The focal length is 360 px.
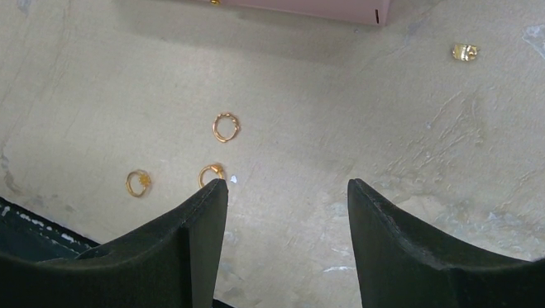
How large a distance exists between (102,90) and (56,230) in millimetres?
136

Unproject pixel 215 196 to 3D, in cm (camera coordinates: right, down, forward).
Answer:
(-1.9, 1.4, 12.5)

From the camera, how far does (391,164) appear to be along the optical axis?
0.784 ft

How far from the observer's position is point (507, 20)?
212mm

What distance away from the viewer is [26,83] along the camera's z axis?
33.5cm

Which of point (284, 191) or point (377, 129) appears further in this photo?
point (284, 191)

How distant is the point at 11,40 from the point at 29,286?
38.2 centimetres

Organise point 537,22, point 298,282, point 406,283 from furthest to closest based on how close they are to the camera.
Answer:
point 298,282 > point 537,22 > point 406,283

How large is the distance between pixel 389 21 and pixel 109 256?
0.734ft

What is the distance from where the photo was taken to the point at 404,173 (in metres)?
0.237

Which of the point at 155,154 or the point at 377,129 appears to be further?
the point at 155,154

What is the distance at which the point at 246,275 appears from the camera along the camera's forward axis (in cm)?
27.8

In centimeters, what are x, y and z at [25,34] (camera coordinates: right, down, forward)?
(-22.4, -10.9, 33.2)

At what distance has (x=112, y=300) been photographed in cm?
5.6

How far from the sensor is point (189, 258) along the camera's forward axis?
9.5cm

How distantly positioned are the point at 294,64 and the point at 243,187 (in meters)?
0.099

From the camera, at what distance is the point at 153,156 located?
11.71 inches

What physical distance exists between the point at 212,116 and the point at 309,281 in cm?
14.3

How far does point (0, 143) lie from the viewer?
1.146ft

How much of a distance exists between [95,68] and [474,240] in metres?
0.321

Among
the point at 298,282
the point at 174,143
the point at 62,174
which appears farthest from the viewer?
the point at 62,174

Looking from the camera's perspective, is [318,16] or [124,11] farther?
[124,11]

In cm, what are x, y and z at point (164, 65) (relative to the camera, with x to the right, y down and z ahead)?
(-8.6, -7.1, 28.9)
